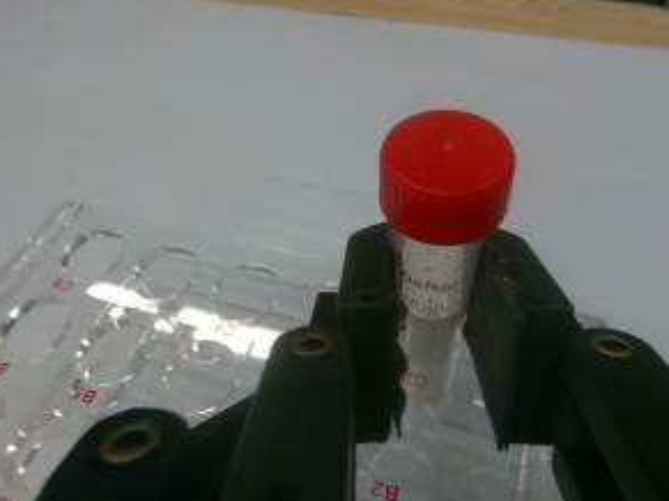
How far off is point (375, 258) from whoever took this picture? 8.4 centimetres
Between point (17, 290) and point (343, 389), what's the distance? 22.1 centimetres
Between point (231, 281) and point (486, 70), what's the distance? 19.8 centimetres
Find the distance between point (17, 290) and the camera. 23.3 centimetres
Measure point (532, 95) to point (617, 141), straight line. 5.6 centimetres
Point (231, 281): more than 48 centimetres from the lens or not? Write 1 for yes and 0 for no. 0
